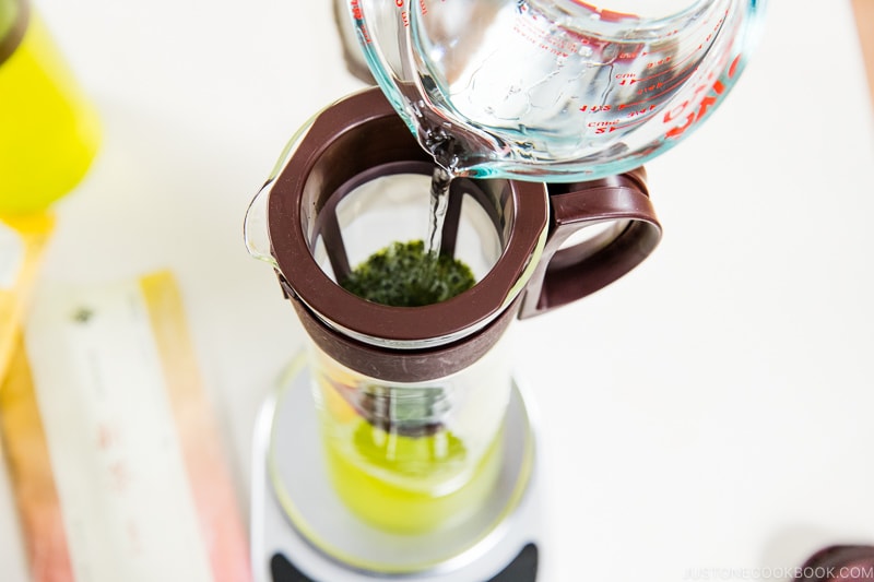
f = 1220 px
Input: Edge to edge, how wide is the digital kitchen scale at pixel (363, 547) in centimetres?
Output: 13.1 centimetres
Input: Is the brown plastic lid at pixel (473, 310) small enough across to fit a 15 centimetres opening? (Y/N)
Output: Y
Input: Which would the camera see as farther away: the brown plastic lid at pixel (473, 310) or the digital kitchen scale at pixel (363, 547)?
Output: the digital kitchen scale
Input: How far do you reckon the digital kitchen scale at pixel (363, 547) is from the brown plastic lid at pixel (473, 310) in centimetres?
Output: 19.2 centimetres
